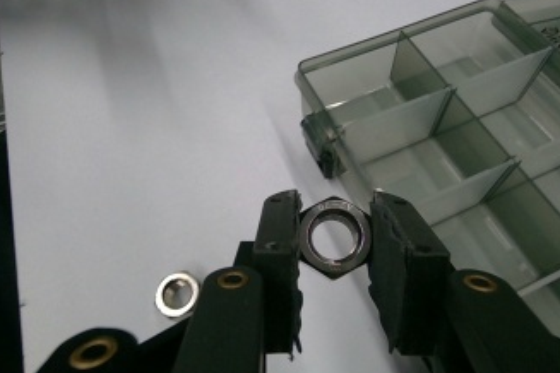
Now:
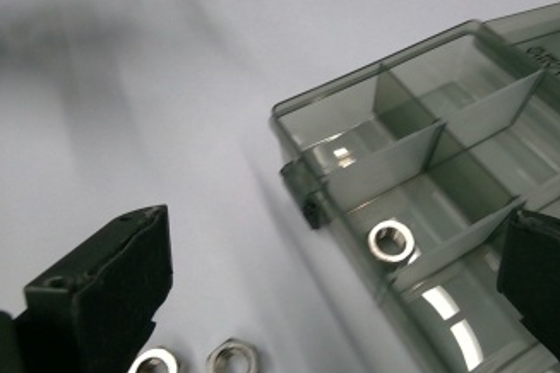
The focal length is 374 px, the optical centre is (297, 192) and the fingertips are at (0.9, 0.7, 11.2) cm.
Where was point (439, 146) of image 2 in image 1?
[448, 111]
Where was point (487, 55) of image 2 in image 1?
[502, 33]
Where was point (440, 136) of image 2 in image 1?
[450, 100]
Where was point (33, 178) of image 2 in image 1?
[72, 124]
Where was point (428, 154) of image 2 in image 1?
[438, 119]
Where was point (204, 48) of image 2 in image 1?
[233, 11]
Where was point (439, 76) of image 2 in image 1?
[455, 49]
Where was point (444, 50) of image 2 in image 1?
[462, 24]
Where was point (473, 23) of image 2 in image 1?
out of view
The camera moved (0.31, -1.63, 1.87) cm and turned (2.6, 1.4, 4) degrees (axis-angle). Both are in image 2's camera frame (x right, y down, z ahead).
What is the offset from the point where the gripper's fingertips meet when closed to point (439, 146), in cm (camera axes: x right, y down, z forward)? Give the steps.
Match in image 1: (448, 111)
Lens distortion: small
Without the rotation = (448, 111) rotated by (-2.6, -1.4, -4) degrees = (431, 119)
Disparity in y = 119 - 146 = -27 px
Pixels from centre = 119 - 192 = -73 px
Depth = (focal length * move down - pixels from centre * move ahead) / disparity = (374 * (-1.63) - (-73) * 1.87) / (-27) = (-609.62 - (-136.51)) / (-27) = -473.11 / (-27) = 17.5 cm
Right of the camera = (x - centre x) * depth / focal length = (439 - 297) * 17.5 / 374 = 6.6 cm
Down from the camera = (y - centre y) * depth / focal length = (146 - 192) * 17.5 / 374 = -2.2 cm
From the fingertips = (right, down, depth) - fingertips = (6.6, -2.2, 17.5) - (0.9, 0.7, 11.2) = (5.7, -2.9, 6.3) cm
Would closing now pinch that exact spot? no
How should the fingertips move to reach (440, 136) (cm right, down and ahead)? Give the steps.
Match in image 1: (450, 100)
Lens distortion: small
Without the rotation = (450, 100) rotated by (-2.6, -1.4, -4) degrees = (432, 109)
Disparity in y = 109 - 136 = -27 px
Pixels from centre = 109 - 192 = -83 px
Depth = (focal length * move down - pixels from centre * move ahead) / disparity = (374 * (-1.63) - (-83) * 1.87) / (-27) = (-609.62 - (-155.21)) / (-27) = -454.41 / (-27) = 16.8 cm
Right of the camera = (x - centre x) * depth / focal length = (440 - 297) * 16.8 / 374 = 6.4 cm
Down from the camera = (y - centre y) * depth / focal length = (136 - 192) * 16.8 / 374 = -2.5 cm
From the fingertips = (right, down, depth) - fingertips = (6.4, -2.5, 16.8) - (0.9, 0.7, 11.2) = (5.5, -3.2, 5.6) cm
Would closing now pinch that exact spot? no
